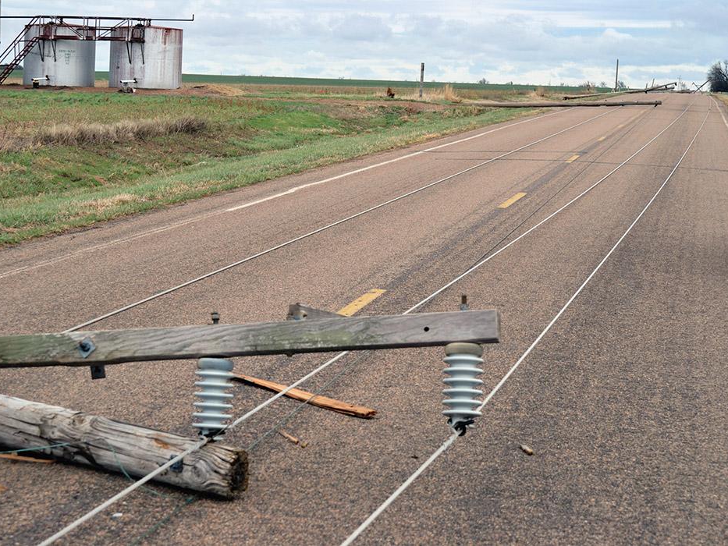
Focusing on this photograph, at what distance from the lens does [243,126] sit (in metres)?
33.0

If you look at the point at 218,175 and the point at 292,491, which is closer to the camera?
the point at 292,491

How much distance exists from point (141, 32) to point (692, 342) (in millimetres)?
52980

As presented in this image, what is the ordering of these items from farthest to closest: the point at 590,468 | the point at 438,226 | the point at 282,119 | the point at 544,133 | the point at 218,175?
the point at 282,119, the point at 544,133, the point at 218,175, the point at 438,226, the point at 590,468

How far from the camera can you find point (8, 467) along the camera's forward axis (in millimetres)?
4668

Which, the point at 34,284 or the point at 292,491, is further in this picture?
the point at 34,284

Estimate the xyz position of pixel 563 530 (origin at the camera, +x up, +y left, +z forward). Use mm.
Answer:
(-1265, -980, 4215)

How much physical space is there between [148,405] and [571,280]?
17.9ft

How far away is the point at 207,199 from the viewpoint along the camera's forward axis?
620 inches

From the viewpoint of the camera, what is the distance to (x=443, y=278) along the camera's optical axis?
9433mm

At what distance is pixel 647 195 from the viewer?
53.2ft

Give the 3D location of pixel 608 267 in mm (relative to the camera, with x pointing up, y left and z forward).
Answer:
(70, -2920, 10270)

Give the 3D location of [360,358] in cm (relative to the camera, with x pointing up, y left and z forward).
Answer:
(-67, 3, 673)

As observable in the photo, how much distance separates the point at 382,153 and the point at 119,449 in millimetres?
19816

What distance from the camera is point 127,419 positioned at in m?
5.41

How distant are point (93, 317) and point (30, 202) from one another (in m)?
12.0

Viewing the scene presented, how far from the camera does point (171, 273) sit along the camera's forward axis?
966 centimetres

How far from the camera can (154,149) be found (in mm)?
26630

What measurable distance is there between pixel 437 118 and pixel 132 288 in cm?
3397

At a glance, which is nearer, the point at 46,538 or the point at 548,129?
the point at 46,538

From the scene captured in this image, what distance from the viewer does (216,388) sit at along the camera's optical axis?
4157 mm

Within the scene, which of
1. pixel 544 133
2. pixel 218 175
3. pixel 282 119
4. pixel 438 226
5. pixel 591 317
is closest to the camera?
pixel 591 317

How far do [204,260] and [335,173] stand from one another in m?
9.08
